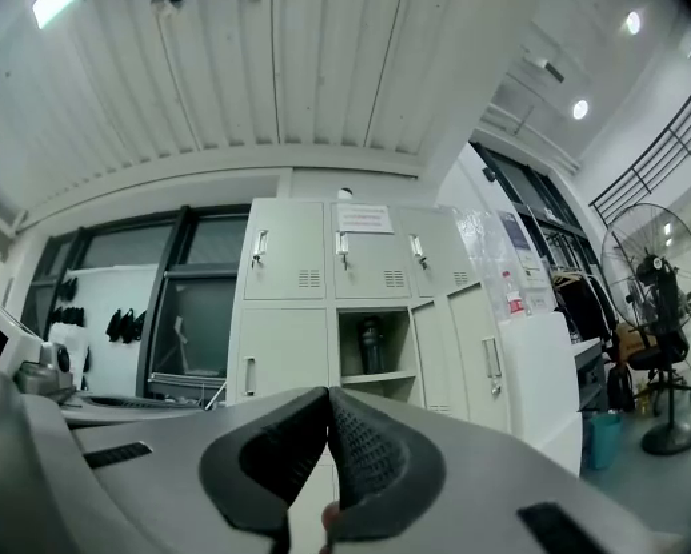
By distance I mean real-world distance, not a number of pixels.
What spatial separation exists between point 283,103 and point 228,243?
1.212m

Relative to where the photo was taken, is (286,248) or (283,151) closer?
(286,248)

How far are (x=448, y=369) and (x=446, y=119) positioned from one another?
5.933 ft

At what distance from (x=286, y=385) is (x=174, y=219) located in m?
1.920

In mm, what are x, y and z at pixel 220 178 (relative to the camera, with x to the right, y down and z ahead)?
(-999, -821, 1380)

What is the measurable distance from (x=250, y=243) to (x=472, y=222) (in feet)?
3.708

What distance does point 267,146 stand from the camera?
153.6cm

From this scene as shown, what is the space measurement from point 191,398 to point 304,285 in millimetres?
1135

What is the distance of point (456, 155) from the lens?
1543mm

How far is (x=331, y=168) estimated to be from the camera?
1647 mm

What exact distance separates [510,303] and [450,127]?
55.27 inches

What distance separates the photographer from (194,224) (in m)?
1.529

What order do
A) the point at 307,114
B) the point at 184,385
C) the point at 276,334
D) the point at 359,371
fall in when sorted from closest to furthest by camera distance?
the point at 276,334
the point at 359,371
the point at 184,385
the point at 307,114

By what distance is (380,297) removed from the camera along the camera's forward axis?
67.7 centimetres

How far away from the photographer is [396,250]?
0.778 meters

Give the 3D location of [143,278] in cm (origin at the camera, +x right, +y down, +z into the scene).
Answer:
(-169.7, -1.0, 123.4)

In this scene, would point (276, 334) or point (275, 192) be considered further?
point (275, 192)

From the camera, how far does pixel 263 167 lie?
148.4cm

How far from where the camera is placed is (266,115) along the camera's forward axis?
1.314 m

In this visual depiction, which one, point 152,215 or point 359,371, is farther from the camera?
point 152,215

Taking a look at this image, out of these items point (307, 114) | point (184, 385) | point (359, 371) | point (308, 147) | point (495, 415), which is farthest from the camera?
point (308, 147)

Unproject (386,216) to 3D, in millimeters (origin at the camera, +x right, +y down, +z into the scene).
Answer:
(176, -258, 850)

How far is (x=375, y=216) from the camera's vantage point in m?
0.838
